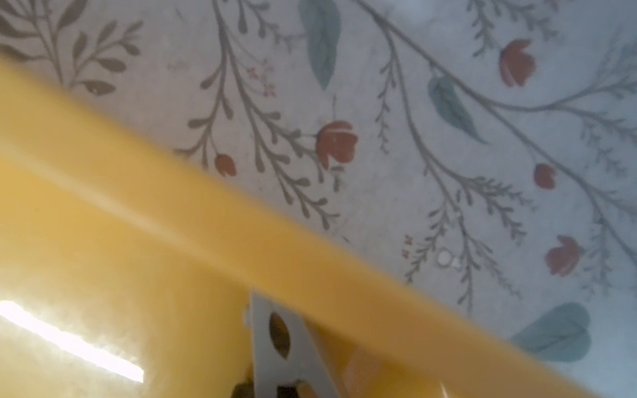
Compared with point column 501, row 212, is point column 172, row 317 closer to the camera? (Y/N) Y
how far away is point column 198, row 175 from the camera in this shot approx. 8.8 cm
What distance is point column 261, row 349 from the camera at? approx. 8.4 cm
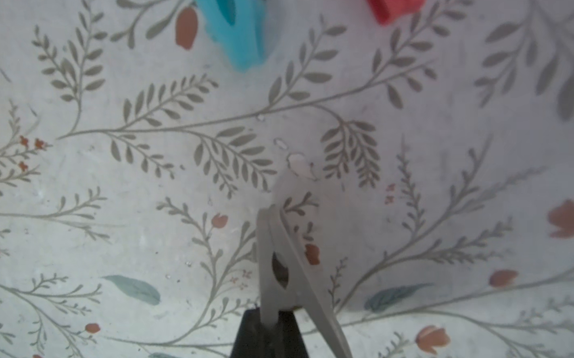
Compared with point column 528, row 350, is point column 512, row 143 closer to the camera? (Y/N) Y
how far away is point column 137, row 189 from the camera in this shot approx. 9.8 cm
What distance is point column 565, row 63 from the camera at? approx. 7.6 cm
